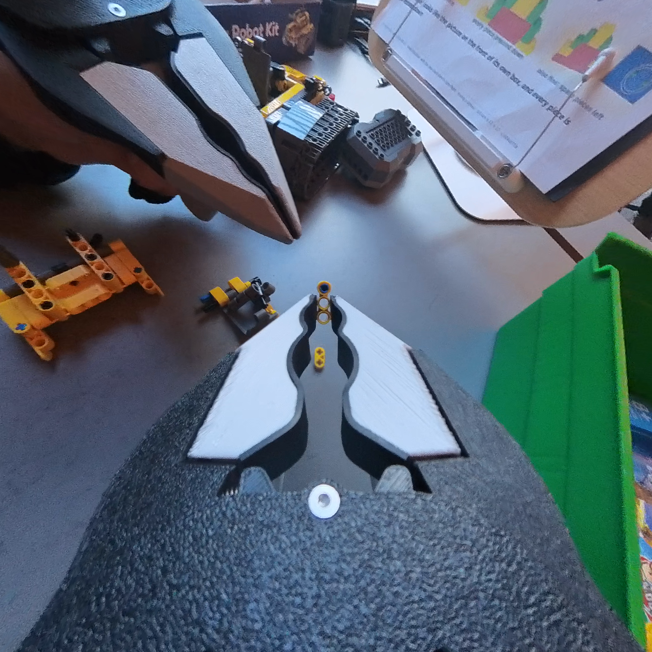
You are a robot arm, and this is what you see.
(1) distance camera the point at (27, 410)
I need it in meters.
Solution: about 0.150 m
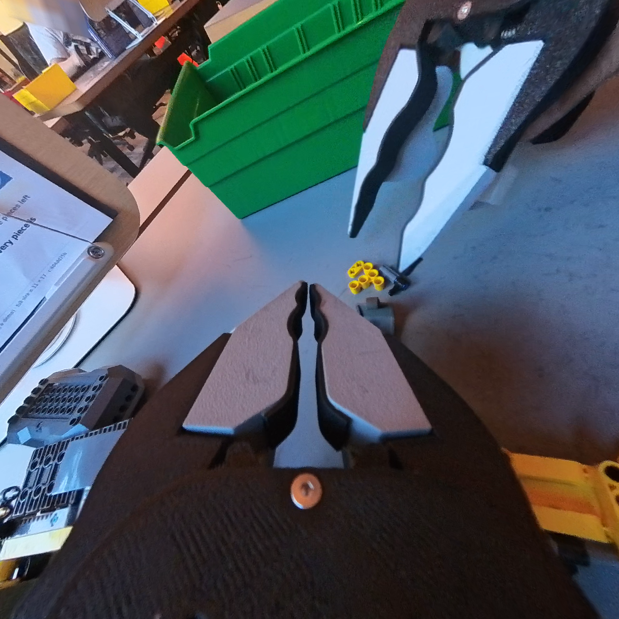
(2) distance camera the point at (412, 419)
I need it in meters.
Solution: about 0.067 m
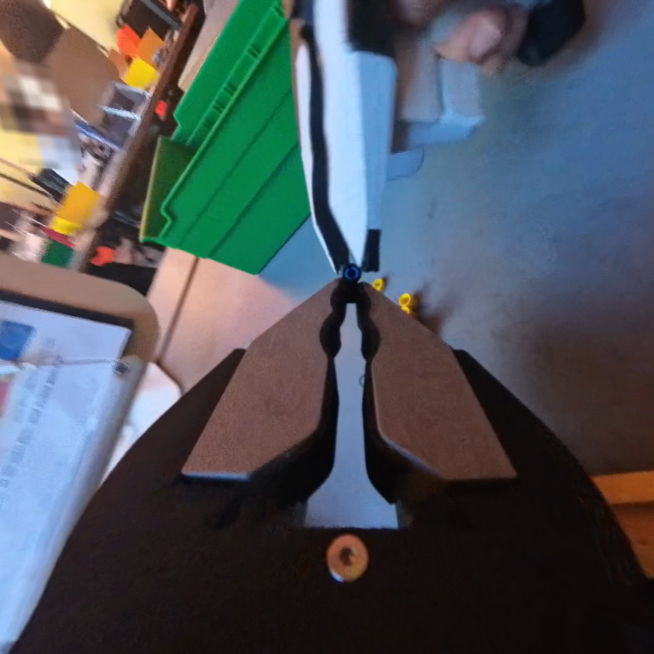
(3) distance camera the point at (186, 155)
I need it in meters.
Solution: about 0.416 m
